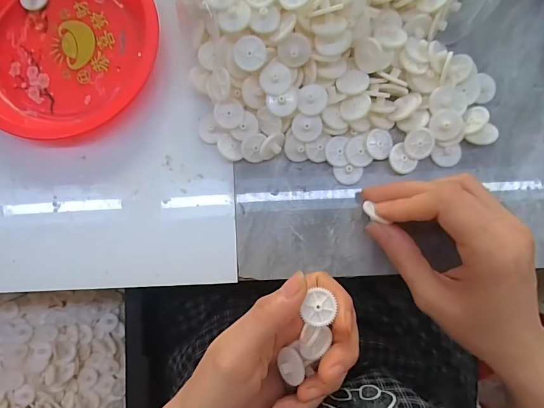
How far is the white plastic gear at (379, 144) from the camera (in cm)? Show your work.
Edges: (379, 128), (379, 160)
Physical size ≈ 2.3 cm
Size in pixels = 160 - 128 = 32 px
Focal length ≈ 360 px
Depth = focal length · physical size / size in pixels = 360 · 2.3 / 32 = 25.9 cm
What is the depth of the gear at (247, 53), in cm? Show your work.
Edges: (249, 35), (249, 71)
Physical size ≈ 2.4 cm
Size in pixels = 71 - 35 = 36 px
Depth = focal length · physical size / size in pixels = 360 · 2.4 / 36 = 24.0 cm
